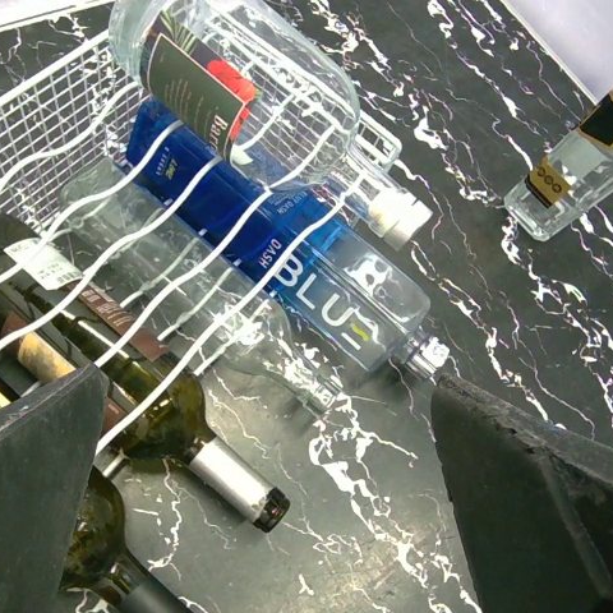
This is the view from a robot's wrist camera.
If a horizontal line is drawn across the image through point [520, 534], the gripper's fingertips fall above it.
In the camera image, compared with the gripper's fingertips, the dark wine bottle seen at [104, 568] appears lower.
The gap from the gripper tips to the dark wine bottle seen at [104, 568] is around 24.2 cm.
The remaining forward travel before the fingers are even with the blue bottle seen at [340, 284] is 20.2 cm.
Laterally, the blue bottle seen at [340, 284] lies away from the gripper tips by 5.4 cm to the right.
